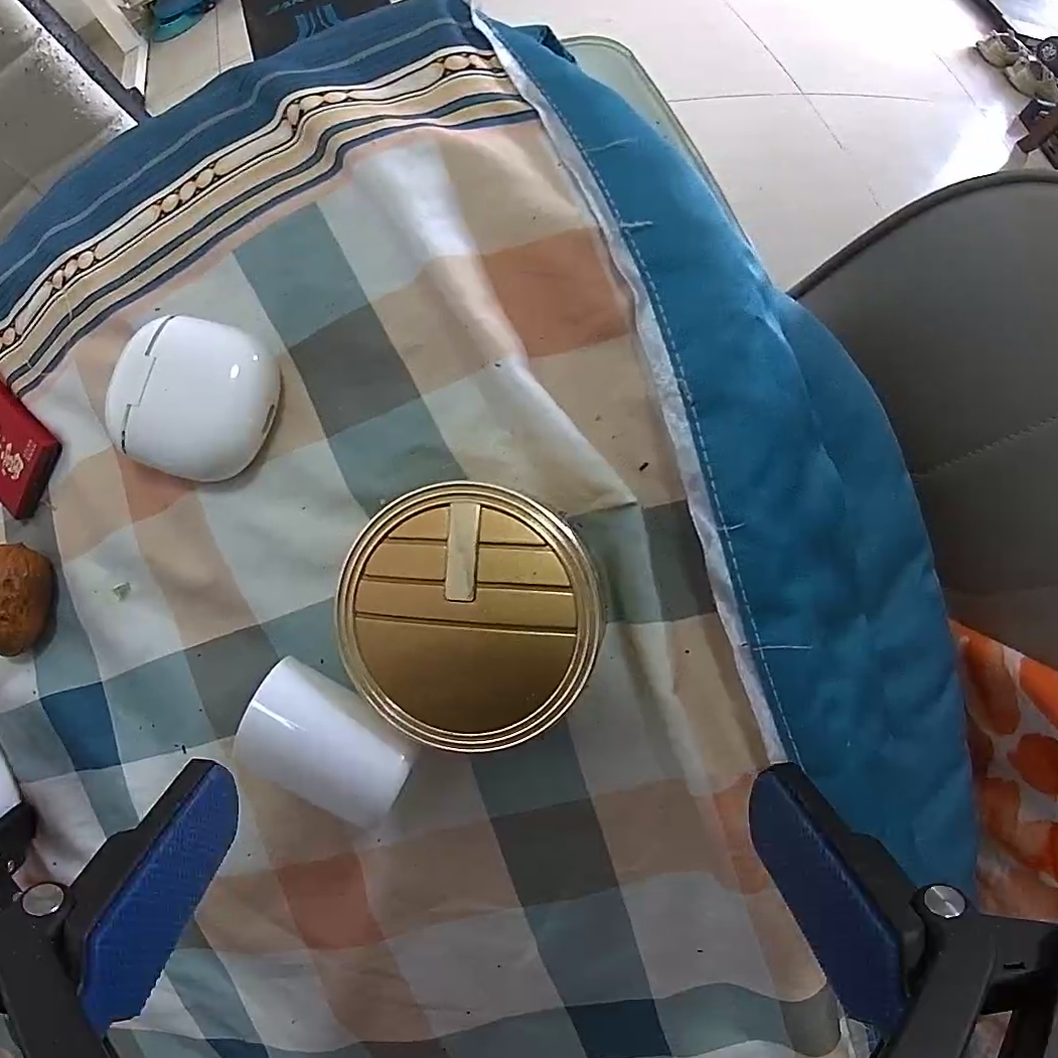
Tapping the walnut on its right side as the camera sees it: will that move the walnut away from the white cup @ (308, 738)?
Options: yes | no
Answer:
yes
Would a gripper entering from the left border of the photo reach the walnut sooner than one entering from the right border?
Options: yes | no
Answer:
yes
